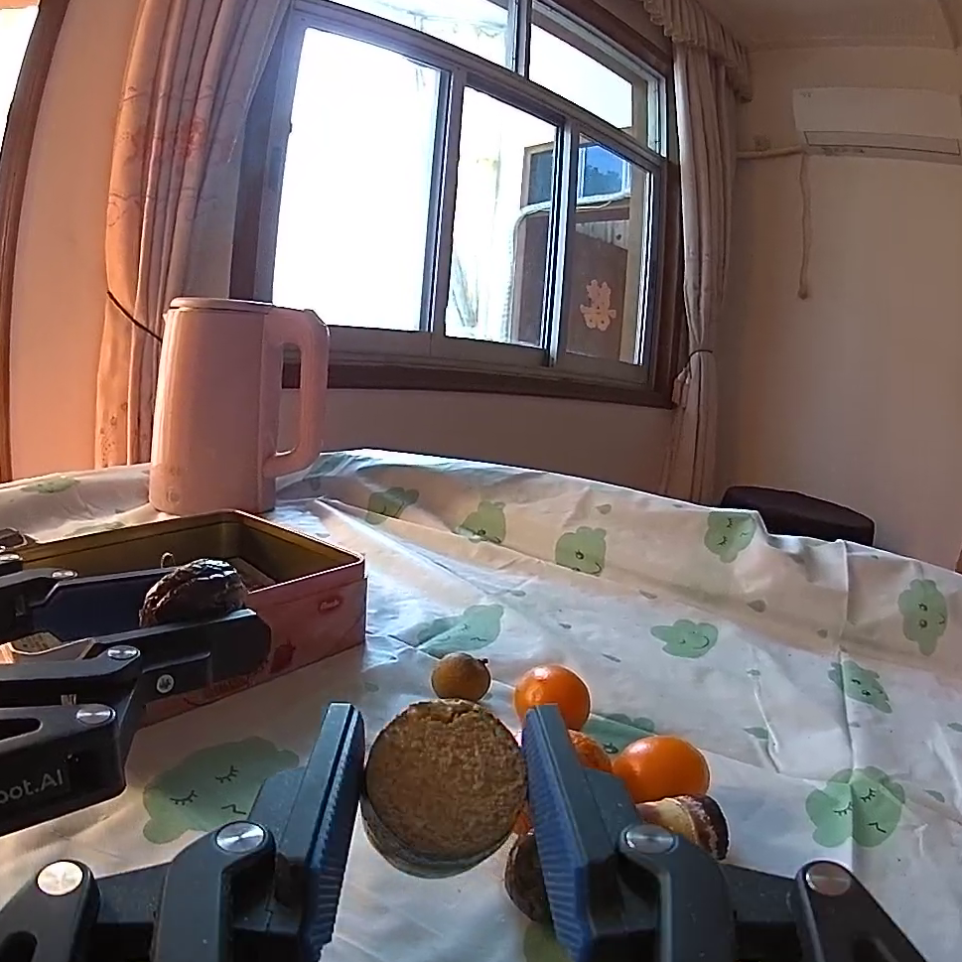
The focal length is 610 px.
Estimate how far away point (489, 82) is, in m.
1.458
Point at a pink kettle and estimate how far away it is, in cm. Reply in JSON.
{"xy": [218, 400], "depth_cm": 54.2}
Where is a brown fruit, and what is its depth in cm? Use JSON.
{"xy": [461, 674], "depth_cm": 28.1}
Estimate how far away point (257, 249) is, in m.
1.203
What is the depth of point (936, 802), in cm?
19.9
